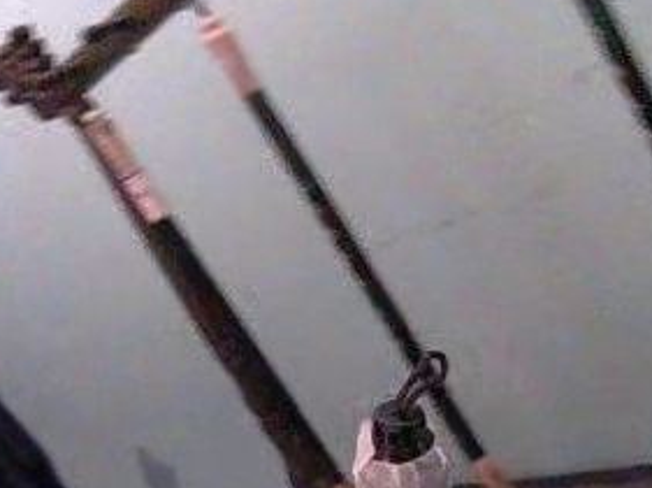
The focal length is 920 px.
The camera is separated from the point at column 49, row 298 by 32.8 in.
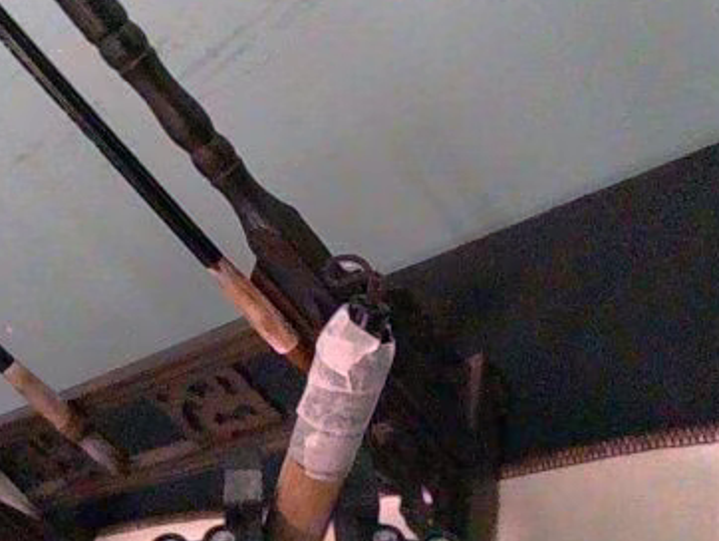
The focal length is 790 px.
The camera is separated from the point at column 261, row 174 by 17.1 in.
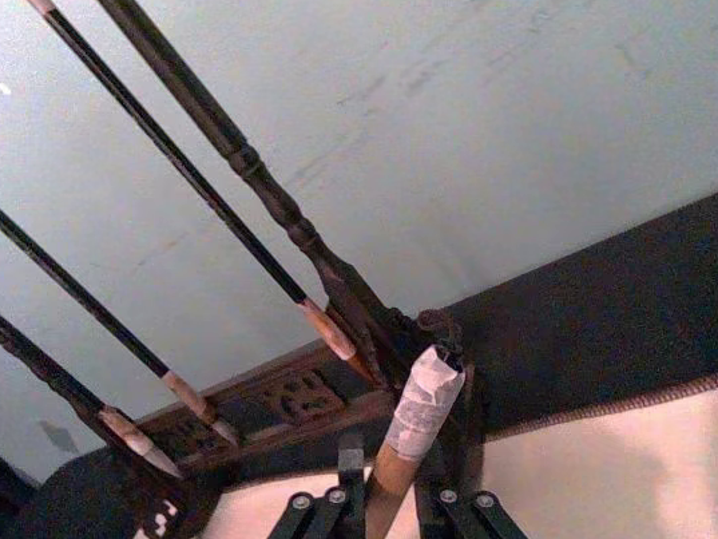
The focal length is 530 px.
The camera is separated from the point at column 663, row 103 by 12.7 in.
